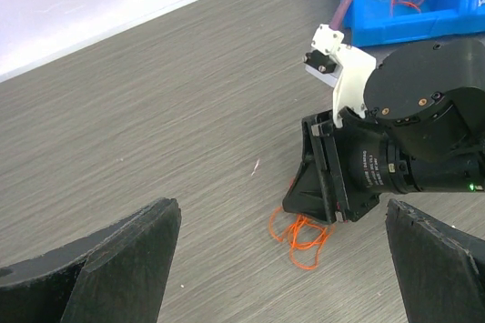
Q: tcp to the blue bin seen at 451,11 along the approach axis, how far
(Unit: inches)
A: 14.7 in
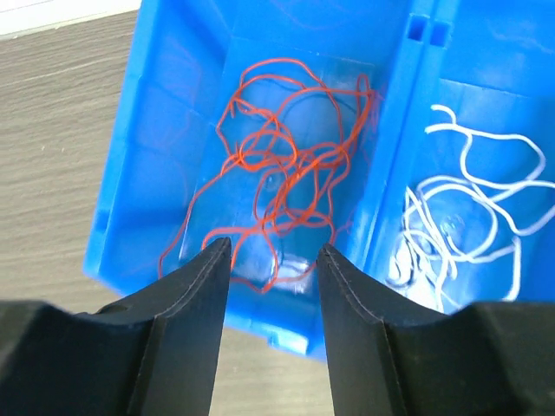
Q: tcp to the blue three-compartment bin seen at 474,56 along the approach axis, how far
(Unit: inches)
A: 5.3 in
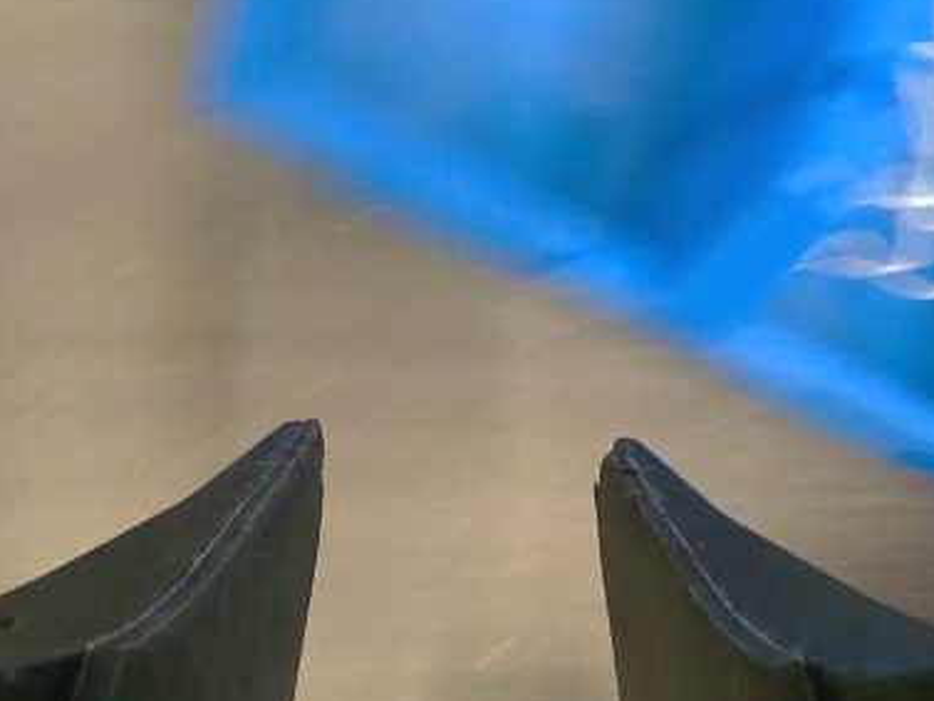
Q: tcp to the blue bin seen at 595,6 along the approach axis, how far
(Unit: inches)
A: 8.7 in
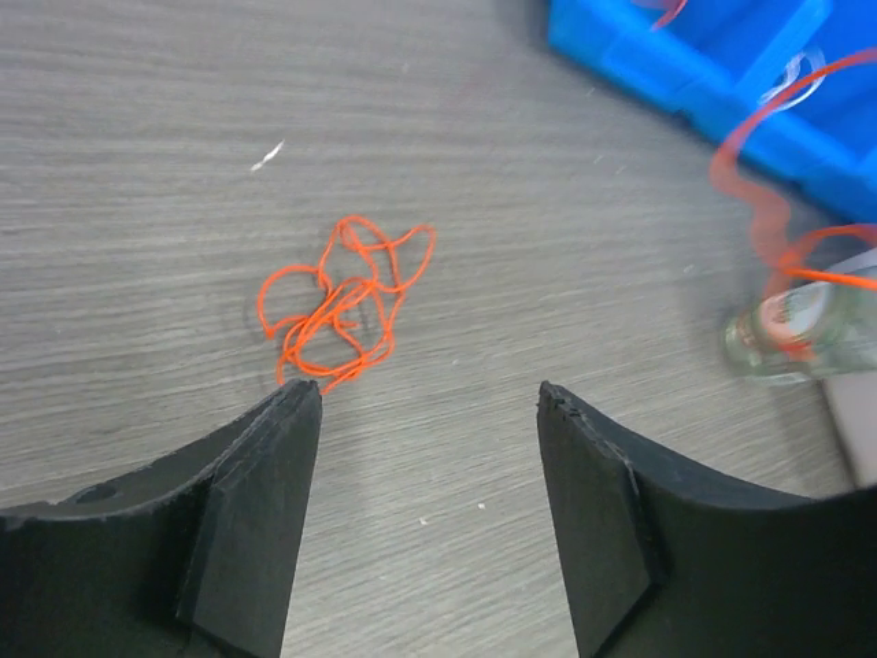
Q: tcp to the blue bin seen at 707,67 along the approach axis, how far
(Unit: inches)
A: 12.1 in
